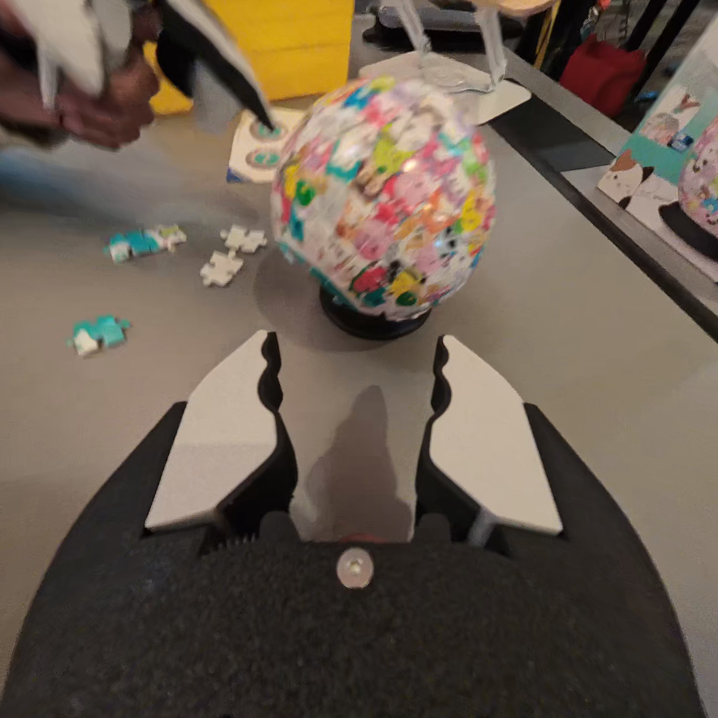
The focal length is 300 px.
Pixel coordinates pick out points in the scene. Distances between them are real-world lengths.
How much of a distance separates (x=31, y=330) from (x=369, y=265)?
0.249 metres

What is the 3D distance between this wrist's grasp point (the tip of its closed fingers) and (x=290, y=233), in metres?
0.063

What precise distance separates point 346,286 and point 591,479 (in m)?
0.121

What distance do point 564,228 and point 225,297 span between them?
32.5cm

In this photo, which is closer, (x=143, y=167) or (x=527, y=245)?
(x=527, y=245)

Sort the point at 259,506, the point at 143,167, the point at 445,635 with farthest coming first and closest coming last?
the point at 143,167, the point at 259,506, the point at 445,635

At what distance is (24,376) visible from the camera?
196mm

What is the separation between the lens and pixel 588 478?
0.222 feet

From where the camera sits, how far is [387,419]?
0.194 meters

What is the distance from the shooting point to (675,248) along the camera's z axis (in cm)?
28.6

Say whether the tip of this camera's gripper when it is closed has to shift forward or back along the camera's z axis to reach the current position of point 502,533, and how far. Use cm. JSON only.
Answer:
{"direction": "back", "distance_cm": 8.4}

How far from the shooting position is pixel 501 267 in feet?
0.878

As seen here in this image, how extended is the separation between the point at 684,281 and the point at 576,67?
8.110 ft

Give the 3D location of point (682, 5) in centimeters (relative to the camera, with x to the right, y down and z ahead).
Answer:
(177.7, -194.0, 165.4)

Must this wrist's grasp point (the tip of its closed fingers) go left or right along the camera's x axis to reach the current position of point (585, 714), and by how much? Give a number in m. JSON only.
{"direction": "right", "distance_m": 0.028}

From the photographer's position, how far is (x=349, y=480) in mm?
174

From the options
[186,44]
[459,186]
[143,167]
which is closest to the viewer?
[459,186]

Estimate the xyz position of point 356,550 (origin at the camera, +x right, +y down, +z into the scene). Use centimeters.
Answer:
(0.0, 3.3, 5.1)

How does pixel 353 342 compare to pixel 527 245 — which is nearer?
pixel 353 342

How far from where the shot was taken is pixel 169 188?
30.4cm

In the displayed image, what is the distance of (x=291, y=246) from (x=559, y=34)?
6.693 feet

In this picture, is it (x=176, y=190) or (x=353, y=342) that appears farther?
(x=176, y=190)

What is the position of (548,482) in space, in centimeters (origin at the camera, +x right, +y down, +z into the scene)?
(4.2, 2.7, 6.7)

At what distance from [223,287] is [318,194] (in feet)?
0.469

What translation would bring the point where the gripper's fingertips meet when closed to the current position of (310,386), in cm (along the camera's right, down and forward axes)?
(-3.2, 2.9, 5.9)

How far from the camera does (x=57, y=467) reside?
0.169m

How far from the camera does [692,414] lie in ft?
0.669
